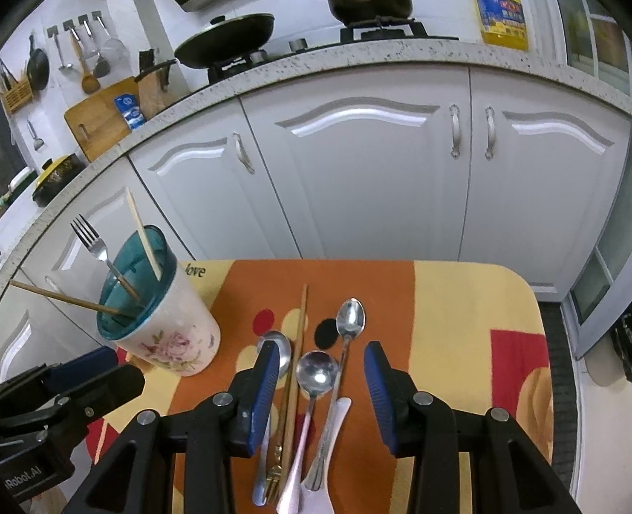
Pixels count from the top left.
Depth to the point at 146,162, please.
About 24.9 inches.
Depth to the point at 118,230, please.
About 24.5 inches.
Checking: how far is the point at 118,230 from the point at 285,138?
About 22.0 inches.
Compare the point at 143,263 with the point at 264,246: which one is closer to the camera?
The point at 143,263.
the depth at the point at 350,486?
About 6.0 inches.
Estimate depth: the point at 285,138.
About 20.4 inches.
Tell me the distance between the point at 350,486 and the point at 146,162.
About 33.9 inches.
